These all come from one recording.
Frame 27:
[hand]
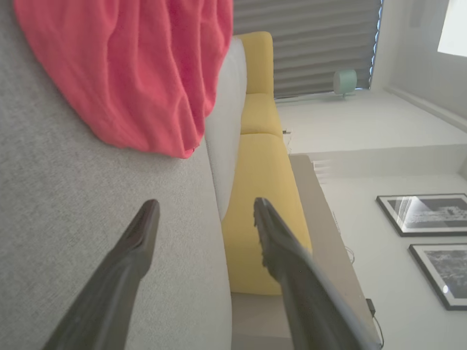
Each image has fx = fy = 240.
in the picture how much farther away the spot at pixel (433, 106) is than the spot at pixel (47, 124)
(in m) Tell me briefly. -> Around 2.69m deeper.
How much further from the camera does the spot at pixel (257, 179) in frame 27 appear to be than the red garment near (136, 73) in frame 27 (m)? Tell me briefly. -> By about 1.10m.
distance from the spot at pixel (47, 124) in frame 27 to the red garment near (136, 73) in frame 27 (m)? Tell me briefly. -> Estimated: 0.06m.
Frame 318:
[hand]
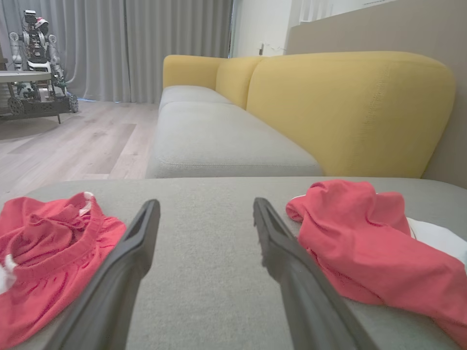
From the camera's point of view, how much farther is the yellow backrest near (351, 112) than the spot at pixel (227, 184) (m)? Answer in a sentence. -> The gap is 0.26m.
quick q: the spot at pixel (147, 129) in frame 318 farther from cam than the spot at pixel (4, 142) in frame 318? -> Yes.
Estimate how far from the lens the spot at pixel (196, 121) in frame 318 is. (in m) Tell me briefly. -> 1.05m from the camera.
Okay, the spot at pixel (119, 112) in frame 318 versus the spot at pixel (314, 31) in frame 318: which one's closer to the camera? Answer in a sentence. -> The spot at pixel (314, 31) in frame 318 is closer to the camera.
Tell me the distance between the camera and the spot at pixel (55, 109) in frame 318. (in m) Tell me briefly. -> Roughly 2.23m.
